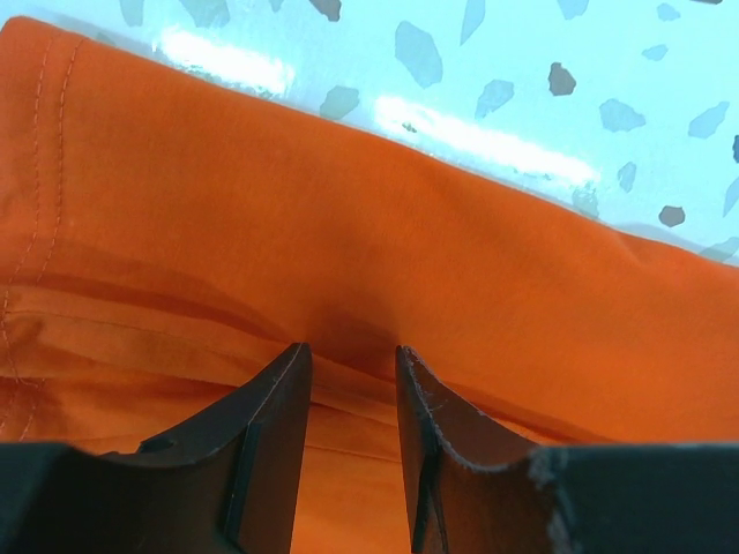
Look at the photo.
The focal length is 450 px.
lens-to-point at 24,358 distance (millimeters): 134
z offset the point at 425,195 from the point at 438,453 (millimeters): 76
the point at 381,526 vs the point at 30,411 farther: point at 381,526
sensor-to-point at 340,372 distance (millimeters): 155
